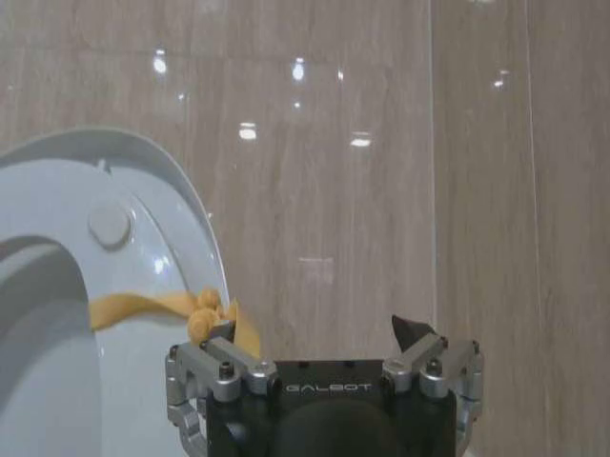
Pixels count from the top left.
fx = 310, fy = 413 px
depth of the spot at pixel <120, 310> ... 0.24 meters.
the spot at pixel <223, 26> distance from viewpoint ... 0.73 meters.
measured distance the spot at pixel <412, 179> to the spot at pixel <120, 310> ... 0.61 meters.
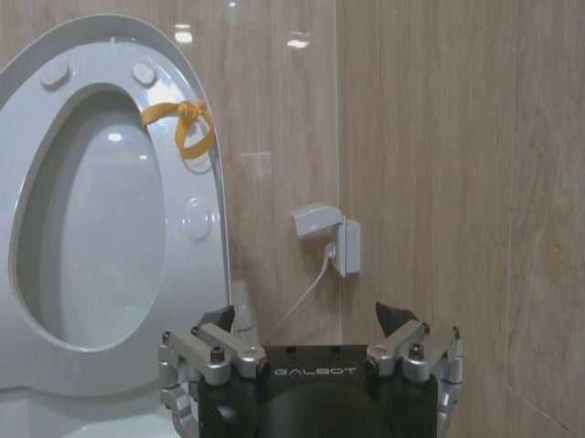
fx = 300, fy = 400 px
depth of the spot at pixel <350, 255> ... 0.70 meters.
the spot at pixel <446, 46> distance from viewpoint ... 0.39 meters.
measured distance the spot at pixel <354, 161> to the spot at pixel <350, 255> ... 0.17 meters.
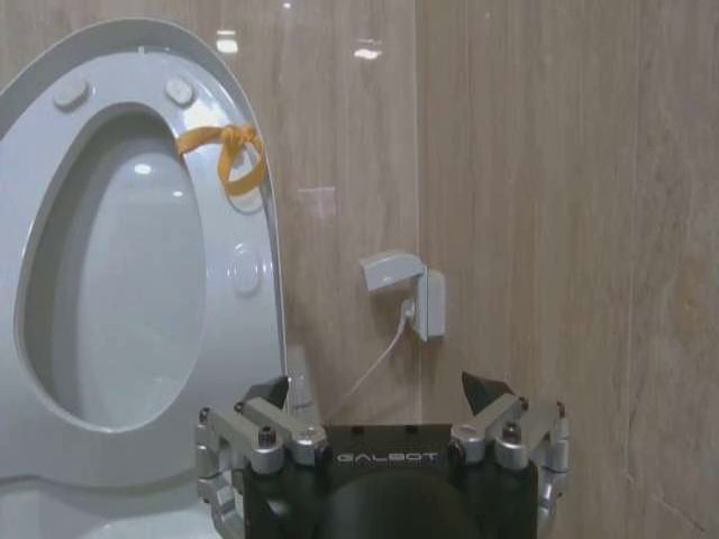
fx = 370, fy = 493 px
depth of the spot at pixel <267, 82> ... 0.72 meters.
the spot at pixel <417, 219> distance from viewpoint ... 0.75 meters.
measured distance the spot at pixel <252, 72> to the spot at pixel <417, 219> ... 0.40 meters.
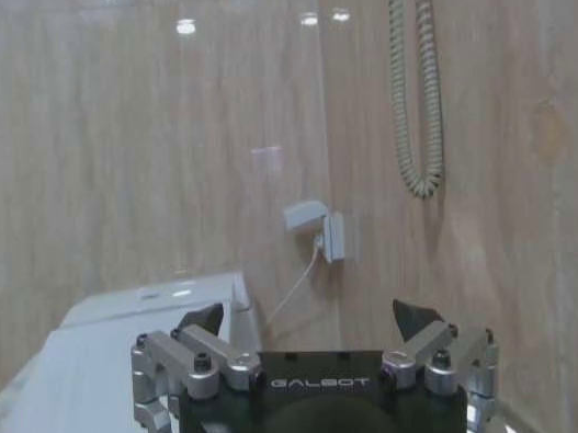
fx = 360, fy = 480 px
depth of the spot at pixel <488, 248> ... 0.33 meters.
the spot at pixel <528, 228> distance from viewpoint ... 0.28 meters.
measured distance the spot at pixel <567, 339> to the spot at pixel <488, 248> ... 0.10 meters.
